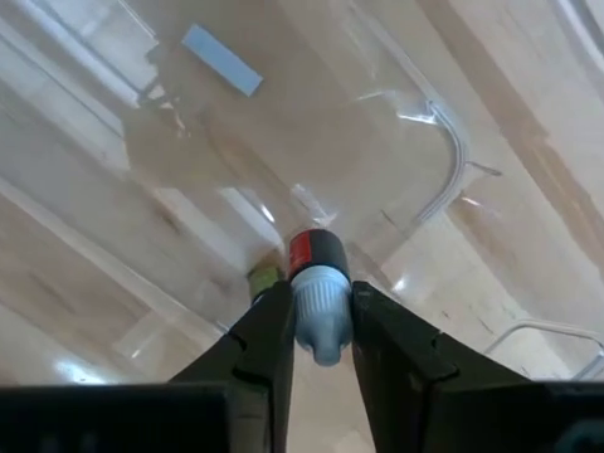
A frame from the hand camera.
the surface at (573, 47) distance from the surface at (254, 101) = 14 centimeters.
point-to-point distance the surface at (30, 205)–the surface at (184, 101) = 8 centimeters.
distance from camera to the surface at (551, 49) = 18 centimeters.
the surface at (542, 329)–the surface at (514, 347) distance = 2 centimeters.
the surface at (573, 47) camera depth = 18 centimeters.
